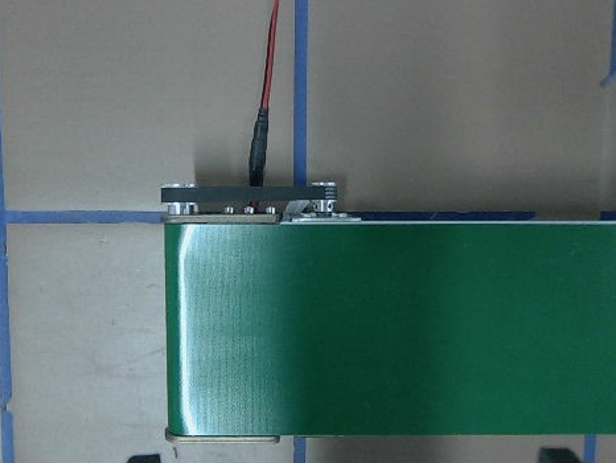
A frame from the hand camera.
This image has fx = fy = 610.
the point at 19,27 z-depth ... 471 mm
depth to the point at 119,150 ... 480 mm
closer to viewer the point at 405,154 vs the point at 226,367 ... the point at 226,367
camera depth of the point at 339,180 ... 485 mm
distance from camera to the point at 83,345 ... 492 mm
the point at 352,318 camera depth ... 420 mm
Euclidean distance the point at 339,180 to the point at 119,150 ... 174 mm
